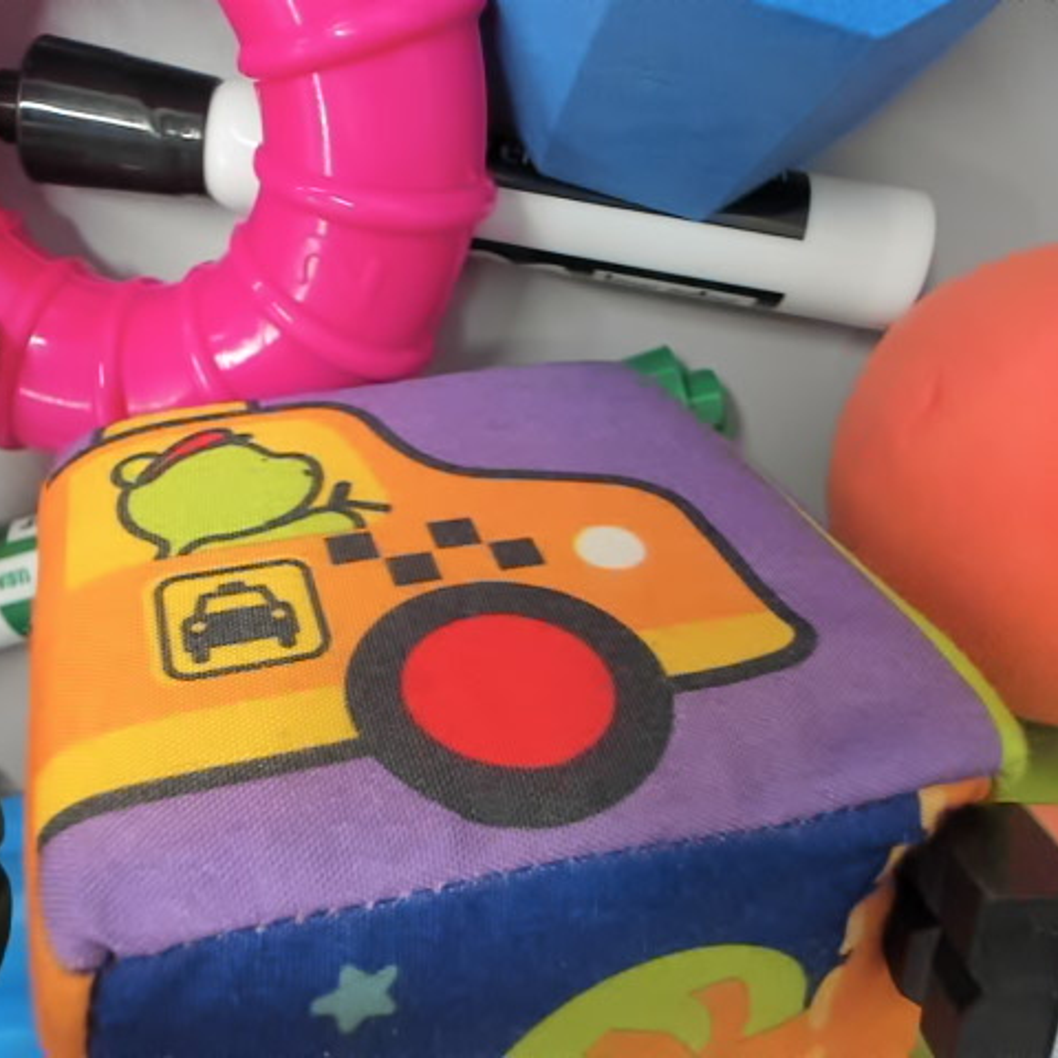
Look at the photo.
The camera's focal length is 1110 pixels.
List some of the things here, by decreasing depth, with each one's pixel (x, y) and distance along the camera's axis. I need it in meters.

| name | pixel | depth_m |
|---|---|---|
| blue foam block | [677, 106] | 0.115 |
| soft fabric cube | [490, 713] | 0.083 |

